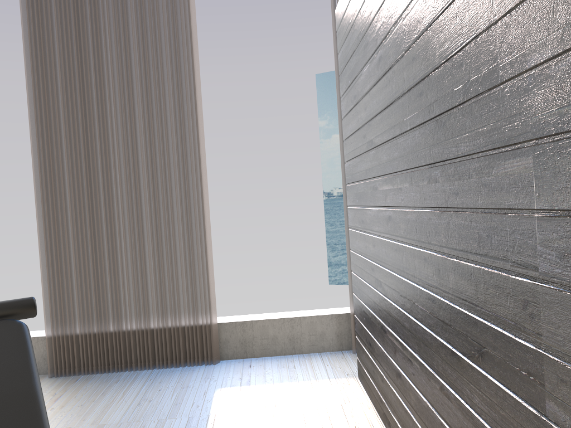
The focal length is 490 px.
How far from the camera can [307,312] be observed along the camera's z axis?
3.52 meters

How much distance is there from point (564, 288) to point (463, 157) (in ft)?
1.51

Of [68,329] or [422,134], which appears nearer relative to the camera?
[422,134]

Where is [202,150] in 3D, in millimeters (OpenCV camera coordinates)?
(-557, -423, 3304)

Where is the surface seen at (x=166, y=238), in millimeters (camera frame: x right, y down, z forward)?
(-791, 165, 3287)

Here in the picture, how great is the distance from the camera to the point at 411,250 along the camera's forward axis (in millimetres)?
1674

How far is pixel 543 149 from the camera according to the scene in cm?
86

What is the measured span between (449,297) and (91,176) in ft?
8.58

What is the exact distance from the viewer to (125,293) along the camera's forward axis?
3289 millimetres

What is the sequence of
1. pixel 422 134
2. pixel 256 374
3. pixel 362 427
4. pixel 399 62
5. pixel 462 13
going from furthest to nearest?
pixel 256 374 → pixel 362 427 → pixel 399 62 → pixel 422 134 → pixel 462 13

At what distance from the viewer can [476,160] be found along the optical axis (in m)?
1.12

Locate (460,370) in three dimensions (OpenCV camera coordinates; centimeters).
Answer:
(46, 41, 130)

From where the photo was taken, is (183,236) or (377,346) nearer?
(377,346)

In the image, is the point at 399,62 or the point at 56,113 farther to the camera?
the point at 56,113

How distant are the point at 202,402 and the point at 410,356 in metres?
1.39

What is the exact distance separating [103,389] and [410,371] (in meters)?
2.02

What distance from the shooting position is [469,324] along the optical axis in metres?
1.23

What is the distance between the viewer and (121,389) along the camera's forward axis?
2.97m

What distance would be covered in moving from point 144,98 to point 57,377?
1934 millimetres

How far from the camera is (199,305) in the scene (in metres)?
3.33

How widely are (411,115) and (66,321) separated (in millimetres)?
2725

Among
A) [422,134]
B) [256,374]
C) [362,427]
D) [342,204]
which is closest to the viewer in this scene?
[422,134]

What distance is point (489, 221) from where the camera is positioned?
3.54ft
